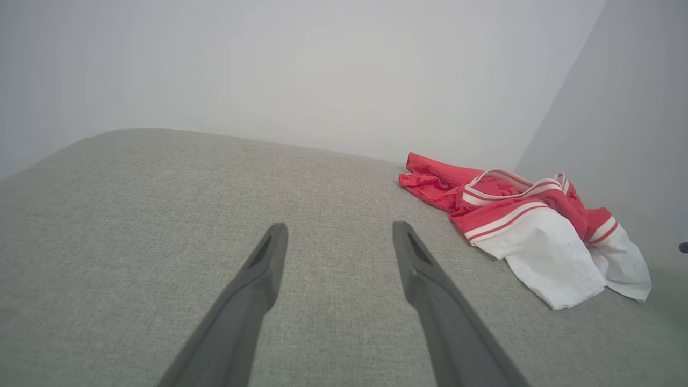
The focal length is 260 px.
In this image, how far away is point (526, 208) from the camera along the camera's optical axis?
0.268 metres

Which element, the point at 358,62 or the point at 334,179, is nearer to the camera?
the point at 334,179

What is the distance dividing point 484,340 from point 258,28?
0.614 m

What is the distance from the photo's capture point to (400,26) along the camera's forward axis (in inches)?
21.31

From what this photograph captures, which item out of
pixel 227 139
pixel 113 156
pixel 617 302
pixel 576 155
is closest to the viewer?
pixel 617 302

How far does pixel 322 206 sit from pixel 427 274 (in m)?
0.228

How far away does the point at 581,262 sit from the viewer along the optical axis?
0.772ft

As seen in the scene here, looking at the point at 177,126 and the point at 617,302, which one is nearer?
the point at 617,302

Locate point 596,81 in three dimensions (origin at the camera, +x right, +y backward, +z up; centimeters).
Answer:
(63.4, -62.8, 25.8)

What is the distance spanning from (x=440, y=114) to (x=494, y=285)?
487 mm

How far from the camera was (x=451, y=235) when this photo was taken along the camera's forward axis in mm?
288

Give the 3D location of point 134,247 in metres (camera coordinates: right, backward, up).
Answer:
(-0.176, -0.216, -0.053)

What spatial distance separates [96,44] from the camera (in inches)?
19.84

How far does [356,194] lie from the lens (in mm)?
328

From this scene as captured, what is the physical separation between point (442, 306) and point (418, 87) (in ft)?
2.013

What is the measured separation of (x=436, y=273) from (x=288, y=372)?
5.56 inches

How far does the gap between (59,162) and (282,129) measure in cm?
39.1

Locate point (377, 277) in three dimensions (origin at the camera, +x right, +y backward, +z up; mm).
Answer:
(29, -227, -79)

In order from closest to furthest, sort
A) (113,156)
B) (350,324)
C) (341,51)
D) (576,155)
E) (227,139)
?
1. (350,324)
2. (113,156)
3. (227,139)
4. (341,51)
5. (576,155)

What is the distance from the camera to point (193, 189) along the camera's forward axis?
11.52 inches

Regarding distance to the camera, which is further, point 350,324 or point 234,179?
point 234,179

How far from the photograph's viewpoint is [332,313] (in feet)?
0.640

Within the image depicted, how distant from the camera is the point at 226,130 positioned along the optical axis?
2.012 feet
